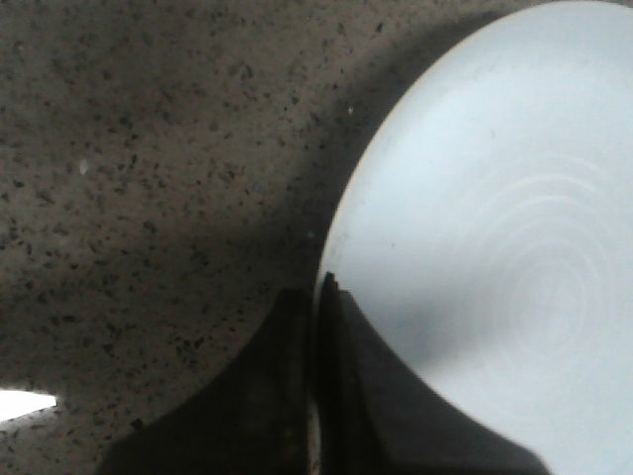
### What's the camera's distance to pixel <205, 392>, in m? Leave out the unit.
0.074

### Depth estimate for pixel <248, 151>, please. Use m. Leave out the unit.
0.140

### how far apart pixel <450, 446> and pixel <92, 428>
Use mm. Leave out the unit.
102

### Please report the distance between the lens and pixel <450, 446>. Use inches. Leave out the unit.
2.4

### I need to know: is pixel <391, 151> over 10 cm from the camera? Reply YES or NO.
YES

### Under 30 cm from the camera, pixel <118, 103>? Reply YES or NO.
YES

